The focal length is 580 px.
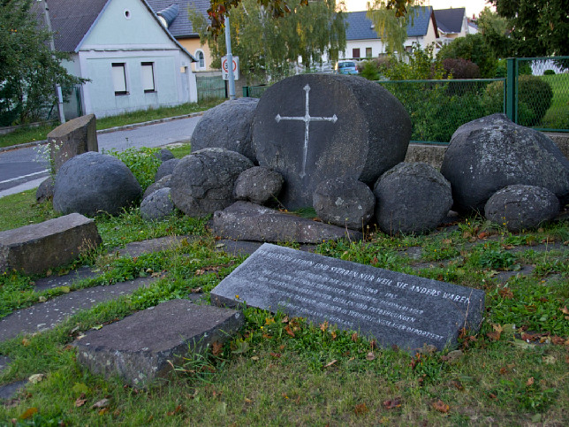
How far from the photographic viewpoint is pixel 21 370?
13.5 ft

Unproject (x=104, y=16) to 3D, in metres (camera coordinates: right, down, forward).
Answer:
(-9.02, -9.89, 29.00)

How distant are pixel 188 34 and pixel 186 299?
42.3 metres

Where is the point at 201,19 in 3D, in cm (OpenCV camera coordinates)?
(-514, -1209, 3594)

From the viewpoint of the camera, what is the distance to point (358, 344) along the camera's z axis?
4.09m

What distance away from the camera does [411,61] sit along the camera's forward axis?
14.3m

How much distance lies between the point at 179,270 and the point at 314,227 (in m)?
1.64

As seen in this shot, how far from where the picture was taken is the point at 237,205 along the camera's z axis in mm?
7531

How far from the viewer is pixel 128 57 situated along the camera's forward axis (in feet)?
99.2

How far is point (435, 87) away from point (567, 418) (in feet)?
27.6

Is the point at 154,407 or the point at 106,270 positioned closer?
the point at 154,407

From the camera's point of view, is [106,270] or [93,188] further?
[93,188]

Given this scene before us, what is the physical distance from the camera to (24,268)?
20.3ft

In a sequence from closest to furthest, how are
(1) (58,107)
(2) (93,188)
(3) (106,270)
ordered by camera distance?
1. (3) (106,270)
2. (2) (93,188)
3. (1) (58,107)

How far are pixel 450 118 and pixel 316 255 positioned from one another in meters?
6.71

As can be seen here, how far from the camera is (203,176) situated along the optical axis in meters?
7.64

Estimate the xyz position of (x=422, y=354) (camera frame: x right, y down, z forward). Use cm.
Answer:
(93, 94, 388)

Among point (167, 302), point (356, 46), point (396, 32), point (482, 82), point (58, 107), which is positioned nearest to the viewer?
point (167, 302)

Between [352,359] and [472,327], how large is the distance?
0.89 metres

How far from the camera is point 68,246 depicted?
657cm

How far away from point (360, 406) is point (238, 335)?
1176mm

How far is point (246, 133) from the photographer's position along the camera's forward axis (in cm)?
890

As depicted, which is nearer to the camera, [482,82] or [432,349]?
[432,349]
